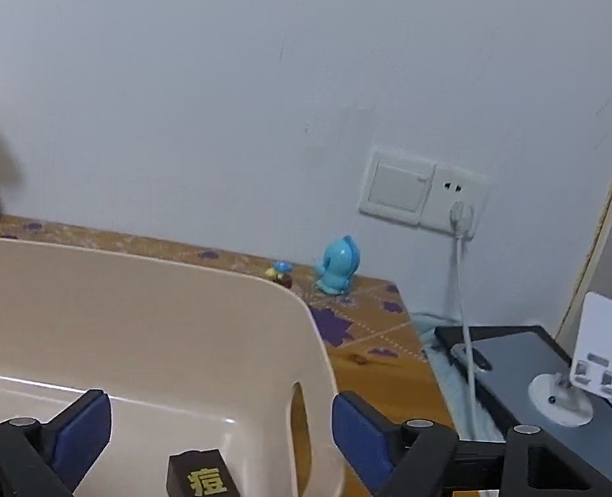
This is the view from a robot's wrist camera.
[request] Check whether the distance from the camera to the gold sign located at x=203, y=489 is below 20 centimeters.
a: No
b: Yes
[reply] a
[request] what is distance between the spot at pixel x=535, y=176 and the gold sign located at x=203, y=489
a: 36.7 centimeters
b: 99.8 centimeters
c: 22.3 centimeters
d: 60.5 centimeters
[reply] d
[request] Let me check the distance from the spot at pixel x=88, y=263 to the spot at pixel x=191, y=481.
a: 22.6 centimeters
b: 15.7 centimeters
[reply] b
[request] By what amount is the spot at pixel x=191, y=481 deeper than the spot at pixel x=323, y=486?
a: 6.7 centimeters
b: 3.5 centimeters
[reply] a
